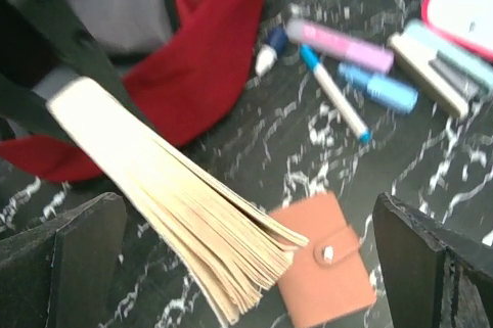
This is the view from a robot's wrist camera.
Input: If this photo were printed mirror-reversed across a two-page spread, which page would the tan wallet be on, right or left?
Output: Left
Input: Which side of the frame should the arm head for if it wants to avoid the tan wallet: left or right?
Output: Left
